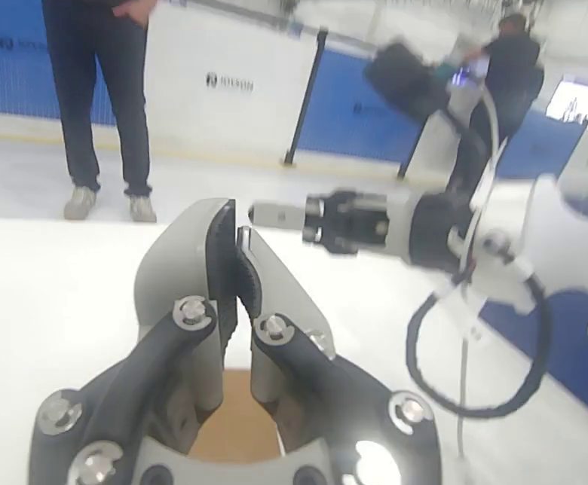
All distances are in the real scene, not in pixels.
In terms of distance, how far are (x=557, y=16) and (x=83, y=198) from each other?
713.8 centimetres

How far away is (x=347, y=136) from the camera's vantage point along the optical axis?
364.9 centimetres

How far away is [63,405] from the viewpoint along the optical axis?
69mm

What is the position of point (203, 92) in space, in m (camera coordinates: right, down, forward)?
(-0.730, -1.235, 2.855)

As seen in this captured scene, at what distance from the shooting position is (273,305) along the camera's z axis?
10.1 centimetres

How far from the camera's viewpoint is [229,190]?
8.183 feet

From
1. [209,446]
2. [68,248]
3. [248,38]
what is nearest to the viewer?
[209,446]

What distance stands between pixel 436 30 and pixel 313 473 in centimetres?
739.0

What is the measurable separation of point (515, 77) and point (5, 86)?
12.906ft

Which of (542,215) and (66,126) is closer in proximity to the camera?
(542,215)

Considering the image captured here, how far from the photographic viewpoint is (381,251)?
10.15 inches

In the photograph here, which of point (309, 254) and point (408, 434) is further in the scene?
point (309, 254)

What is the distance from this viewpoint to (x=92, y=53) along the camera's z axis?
1.376 metres

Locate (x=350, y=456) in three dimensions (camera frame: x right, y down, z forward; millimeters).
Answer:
(10, 38, 65)

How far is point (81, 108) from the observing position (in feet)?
4.859

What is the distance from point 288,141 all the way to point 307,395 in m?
3.481

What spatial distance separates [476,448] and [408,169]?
4.007m

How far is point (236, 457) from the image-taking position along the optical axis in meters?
0.262

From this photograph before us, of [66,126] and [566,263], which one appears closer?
[566,263]

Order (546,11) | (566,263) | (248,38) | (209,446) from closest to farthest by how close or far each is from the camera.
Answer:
(566,263)
(209,446)
(248,38)
(546,11)

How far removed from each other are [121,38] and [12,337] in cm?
145.1

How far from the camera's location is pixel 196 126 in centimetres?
296.3

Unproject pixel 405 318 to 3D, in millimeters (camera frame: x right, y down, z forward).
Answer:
(149, 103, 515)
